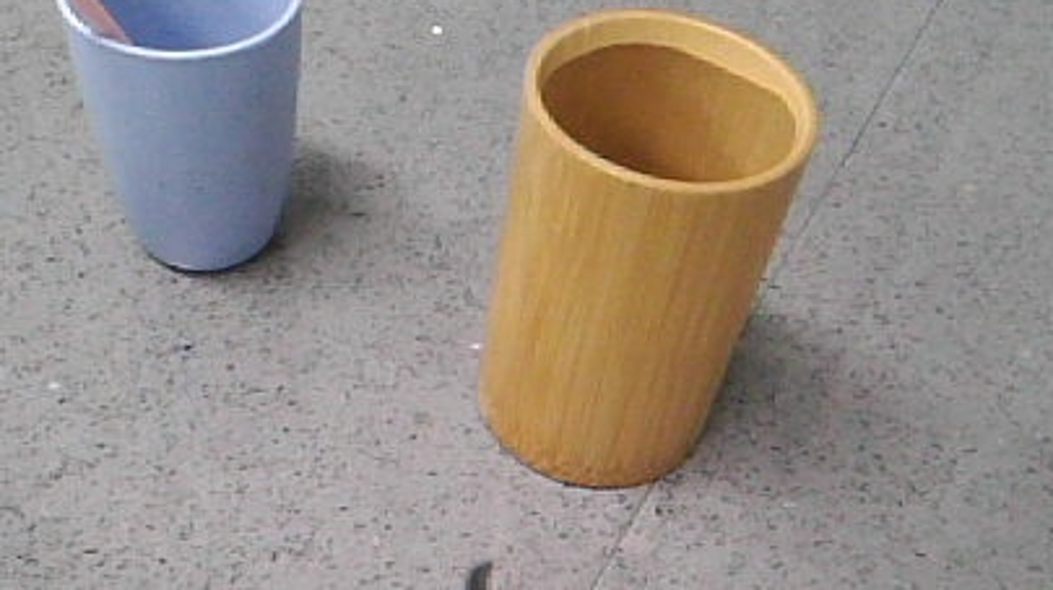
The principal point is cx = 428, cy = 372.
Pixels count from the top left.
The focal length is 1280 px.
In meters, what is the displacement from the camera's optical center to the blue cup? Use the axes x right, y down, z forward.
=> (-0.075, -0.085, 0.403)
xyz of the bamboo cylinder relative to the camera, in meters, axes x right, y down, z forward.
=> (0.074, -0.076, 0.402)
